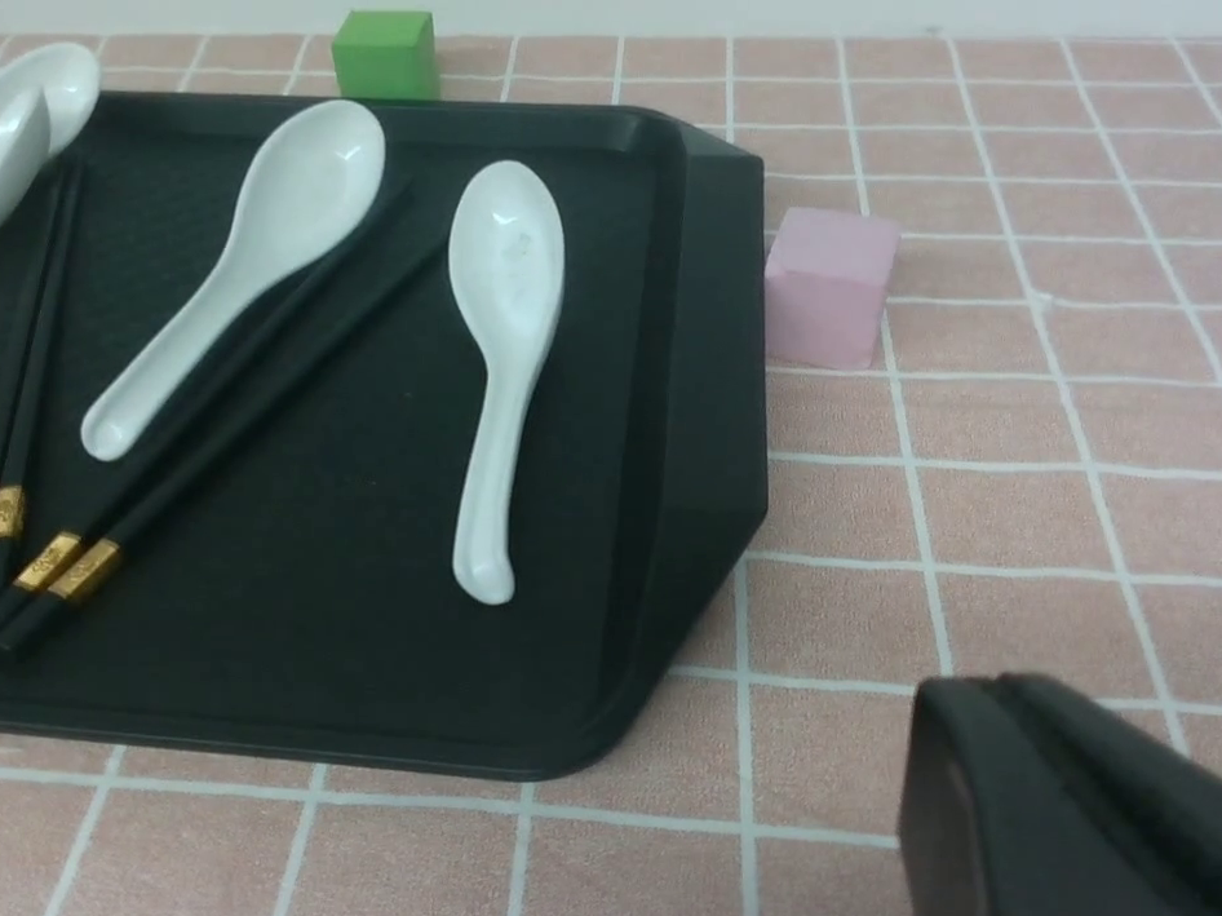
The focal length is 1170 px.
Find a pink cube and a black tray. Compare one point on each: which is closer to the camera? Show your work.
Pink cube: at (827, 305), depth ≈ 35.5 cm
Black tray: at (707, 389), depth ≈ 31.6 cm
Comparison: 31.6 < 35.5
Closer to the camera: black tray
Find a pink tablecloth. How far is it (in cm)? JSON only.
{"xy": [1030, 425], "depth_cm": 34.6}
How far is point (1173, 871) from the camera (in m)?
0.081
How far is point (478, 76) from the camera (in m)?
0.525
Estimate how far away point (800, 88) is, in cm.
49.8
